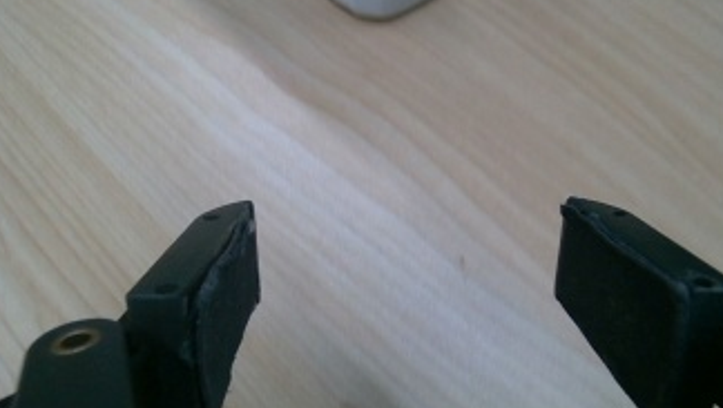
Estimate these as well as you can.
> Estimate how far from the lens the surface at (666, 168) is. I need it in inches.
8.4 in
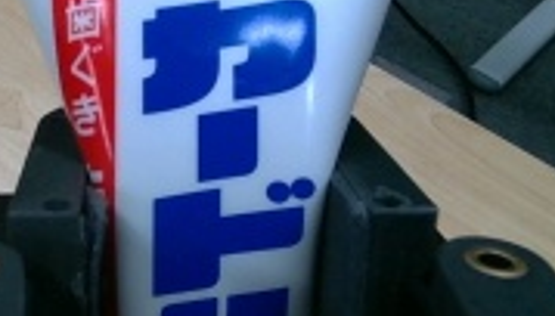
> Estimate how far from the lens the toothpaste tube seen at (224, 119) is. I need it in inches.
3.0 in
